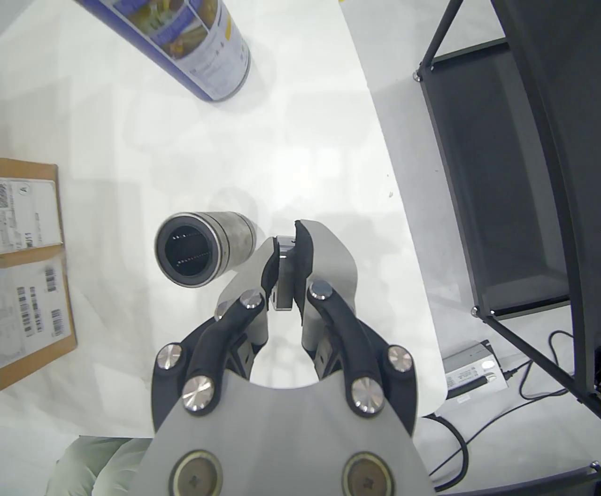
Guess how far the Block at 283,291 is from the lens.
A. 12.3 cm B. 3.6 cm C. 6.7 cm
A.
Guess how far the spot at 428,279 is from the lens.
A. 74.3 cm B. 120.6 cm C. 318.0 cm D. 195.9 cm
A.
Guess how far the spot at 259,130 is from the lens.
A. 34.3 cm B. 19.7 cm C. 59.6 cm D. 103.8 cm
B.
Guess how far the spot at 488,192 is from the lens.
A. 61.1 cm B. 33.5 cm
A.
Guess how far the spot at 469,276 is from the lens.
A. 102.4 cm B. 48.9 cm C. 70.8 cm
C.
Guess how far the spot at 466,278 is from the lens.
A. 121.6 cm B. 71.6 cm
B.
